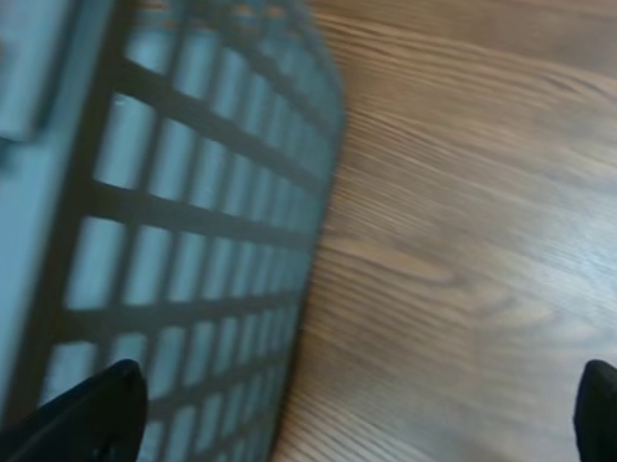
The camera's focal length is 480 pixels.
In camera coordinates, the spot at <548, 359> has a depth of 11.7 inches.
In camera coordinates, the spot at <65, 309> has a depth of 5.3 inches.
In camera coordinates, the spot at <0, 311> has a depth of 4.7 inches.
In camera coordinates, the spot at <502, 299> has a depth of 12.3 inches.
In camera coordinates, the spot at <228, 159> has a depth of 8.2 inches.
